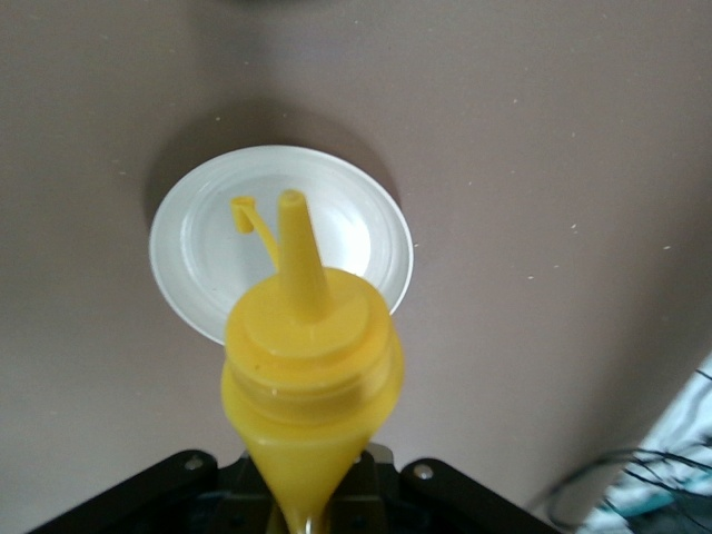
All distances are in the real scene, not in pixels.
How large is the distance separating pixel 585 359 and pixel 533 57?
1.122 ft

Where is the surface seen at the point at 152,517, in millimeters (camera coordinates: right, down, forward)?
(-45, 55, 94)

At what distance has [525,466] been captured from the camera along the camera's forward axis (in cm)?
61.9

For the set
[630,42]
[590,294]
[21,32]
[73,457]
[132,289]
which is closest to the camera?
[21,32]

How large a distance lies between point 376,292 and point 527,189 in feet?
0.886

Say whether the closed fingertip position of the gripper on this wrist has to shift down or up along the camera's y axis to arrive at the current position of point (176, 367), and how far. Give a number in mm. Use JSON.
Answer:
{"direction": "down", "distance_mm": 38}

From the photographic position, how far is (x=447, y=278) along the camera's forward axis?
386mm

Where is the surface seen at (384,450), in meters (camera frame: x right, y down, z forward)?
(0.015, 0.107, 0.253)

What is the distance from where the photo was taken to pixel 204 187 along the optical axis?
0.296 meters

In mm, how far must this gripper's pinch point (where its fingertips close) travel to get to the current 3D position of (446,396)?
361

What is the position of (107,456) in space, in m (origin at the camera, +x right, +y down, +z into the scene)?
(-0.298, 0.223, 0.505)

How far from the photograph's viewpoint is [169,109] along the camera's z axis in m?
0.275

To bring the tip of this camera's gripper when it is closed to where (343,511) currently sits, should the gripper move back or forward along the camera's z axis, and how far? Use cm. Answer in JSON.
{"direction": "back", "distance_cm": 7.4}

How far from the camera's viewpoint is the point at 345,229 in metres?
0.336

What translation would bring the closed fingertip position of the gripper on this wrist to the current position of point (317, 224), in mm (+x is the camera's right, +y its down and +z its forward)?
(-21, -94, 167)

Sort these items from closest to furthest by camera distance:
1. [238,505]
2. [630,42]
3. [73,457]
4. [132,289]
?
[238,505], [630,42], [132,289], [73,457]

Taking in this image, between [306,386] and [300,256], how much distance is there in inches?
1.11

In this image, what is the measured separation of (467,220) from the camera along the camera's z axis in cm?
35.0

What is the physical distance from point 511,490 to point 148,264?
619 mm

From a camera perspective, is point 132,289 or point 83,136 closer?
point 83,136

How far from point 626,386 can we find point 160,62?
58.2 centimetres

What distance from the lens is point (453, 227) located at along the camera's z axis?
353mm

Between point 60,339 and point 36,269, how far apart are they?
0.081 meters

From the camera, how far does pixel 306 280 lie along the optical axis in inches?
3.82

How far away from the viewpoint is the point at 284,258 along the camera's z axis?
96mm

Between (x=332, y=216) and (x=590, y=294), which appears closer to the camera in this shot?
(x=332, y=216)

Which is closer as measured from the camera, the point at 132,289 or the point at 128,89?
the point at 128,89
